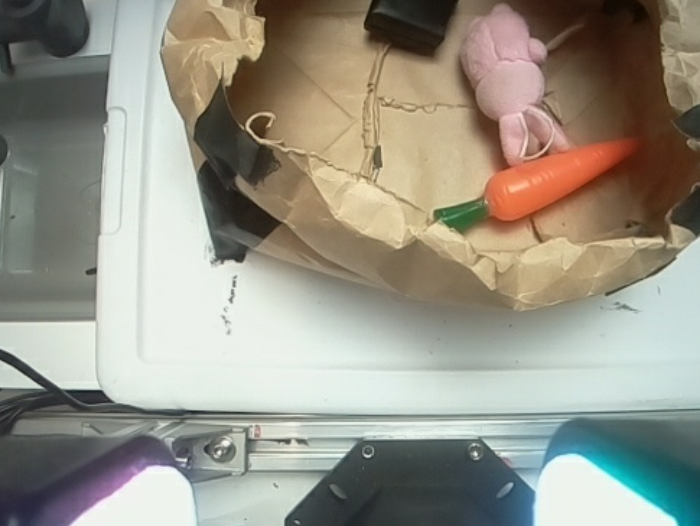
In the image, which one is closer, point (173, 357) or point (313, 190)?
point (313, 190)

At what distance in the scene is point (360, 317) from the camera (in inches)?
11.14

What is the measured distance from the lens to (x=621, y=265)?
0.621 ft

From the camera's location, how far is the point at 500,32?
276mm

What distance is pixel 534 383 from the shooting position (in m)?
0.274

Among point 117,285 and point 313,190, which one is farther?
point 117,285

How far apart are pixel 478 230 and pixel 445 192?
3.0 centimetres

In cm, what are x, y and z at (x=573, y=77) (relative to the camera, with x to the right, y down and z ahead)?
(13.9, -11.6, 29.7)

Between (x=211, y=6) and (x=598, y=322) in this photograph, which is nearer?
(x=211, y=6)

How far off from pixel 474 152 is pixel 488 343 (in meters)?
0.117

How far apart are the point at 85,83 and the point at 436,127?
234mm

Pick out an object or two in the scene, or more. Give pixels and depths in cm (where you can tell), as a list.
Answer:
- black hexagonal plate (409,522)
- box (412,2): 29.4 cm
- basin (19,217): 30.7 cm

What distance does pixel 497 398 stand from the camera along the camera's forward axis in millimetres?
273

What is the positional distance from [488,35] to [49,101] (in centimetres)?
28.7

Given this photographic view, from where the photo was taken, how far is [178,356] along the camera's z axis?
0.927 ft

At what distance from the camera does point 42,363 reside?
0.289 meters

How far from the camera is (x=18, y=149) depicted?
0.313 meters

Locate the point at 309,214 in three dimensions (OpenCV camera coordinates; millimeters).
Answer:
(-16, -19, 189)
